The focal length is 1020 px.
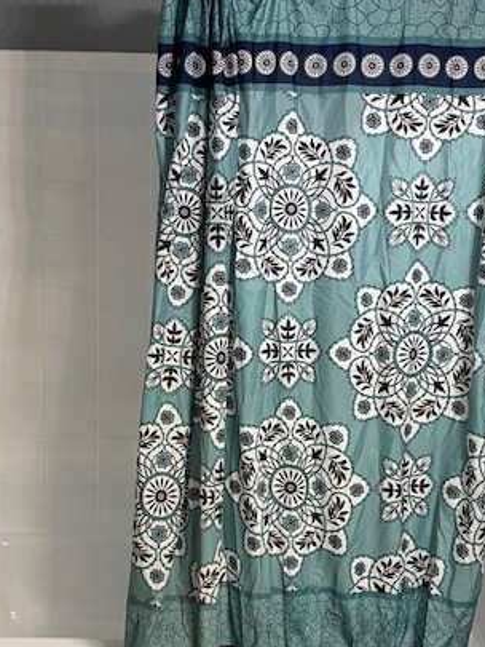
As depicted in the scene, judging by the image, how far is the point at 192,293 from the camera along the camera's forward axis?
210cm

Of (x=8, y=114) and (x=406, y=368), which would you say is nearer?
(x=406, y=368)

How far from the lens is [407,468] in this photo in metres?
2.23

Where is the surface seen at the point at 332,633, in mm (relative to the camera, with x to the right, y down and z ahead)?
(202, 697, 2305)

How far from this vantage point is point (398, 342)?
218 centimetres

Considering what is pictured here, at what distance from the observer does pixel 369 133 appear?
210 cm

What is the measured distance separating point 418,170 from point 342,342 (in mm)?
387

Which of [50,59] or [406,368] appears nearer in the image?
[406,368]

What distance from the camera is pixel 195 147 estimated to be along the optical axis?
207 centimetres

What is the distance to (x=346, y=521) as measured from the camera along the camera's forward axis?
7.33ft

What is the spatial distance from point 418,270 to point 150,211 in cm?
97

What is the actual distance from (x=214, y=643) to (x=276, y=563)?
0.72 feet

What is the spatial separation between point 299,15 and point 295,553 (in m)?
1.13

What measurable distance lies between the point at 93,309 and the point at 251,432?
91 cm

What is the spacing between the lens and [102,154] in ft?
9.27

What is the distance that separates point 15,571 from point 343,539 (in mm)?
1171

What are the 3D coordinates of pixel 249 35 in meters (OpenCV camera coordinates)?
(0.01, -0.57, 2.05)

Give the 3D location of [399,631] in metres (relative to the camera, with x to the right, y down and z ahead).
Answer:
(0.35, 0.69, 2.32)

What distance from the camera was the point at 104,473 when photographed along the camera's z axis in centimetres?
302

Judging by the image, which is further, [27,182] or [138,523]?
[27,182]

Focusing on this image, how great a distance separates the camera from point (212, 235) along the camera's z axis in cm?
207
